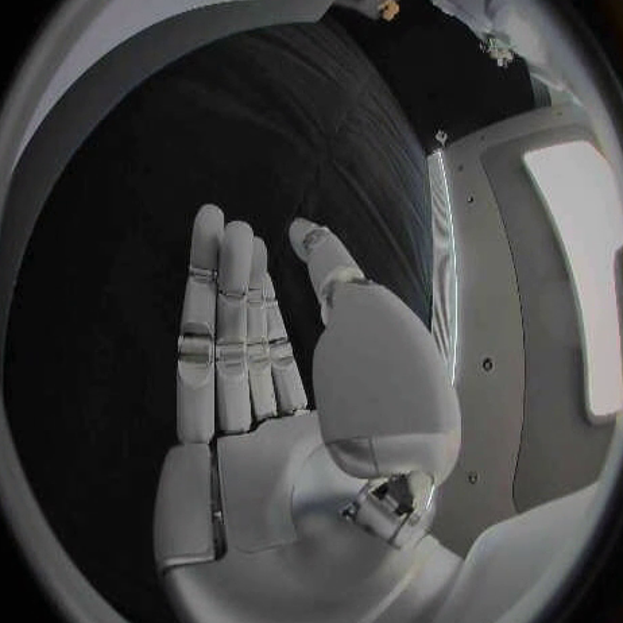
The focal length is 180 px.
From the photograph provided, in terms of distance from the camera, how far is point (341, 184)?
2.752 ft

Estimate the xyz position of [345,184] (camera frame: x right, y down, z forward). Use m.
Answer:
(0.181, -0.532, 0.854)

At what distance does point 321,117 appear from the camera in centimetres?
75.8

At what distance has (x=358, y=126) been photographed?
0.96m

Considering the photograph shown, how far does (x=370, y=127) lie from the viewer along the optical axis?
1050 mm

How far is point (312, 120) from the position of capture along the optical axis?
719 mm

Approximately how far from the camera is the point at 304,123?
68.8cm

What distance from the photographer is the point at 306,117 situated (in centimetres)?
69.7

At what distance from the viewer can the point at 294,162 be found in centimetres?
66.5

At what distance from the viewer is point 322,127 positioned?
30.09 inches
